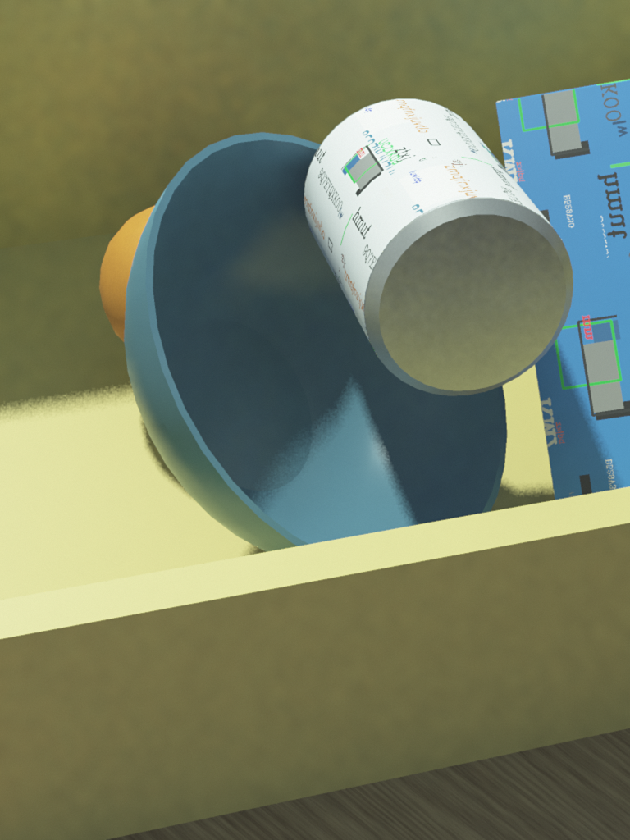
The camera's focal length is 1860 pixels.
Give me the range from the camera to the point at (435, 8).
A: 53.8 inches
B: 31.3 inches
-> B
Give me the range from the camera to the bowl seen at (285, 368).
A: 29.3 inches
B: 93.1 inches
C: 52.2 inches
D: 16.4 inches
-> A
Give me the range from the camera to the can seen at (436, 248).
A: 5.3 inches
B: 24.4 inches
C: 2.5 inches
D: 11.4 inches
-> B
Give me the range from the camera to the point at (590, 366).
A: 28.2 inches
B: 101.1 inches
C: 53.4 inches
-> A
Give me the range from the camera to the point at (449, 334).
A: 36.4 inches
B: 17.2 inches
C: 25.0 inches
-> C
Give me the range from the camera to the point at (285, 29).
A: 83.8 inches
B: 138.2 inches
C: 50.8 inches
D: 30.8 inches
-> D
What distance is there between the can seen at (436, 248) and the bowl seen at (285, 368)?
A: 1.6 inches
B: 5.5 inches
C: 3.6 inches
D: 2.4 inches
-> B
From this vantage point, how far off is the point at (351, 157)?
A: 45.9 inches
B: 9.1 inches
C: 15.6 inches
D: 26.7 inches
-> D
